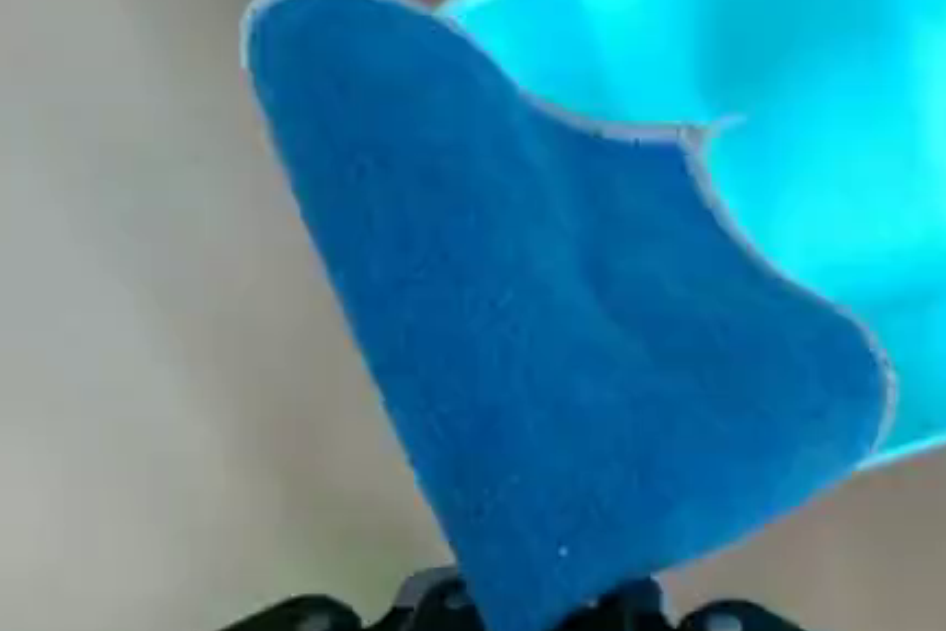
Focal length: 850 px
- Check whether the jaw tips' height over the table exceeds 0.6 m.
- no
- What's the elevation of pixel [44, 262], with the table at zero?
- It's 0.000 m up.
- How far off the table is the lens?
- It's 0.405 m up.
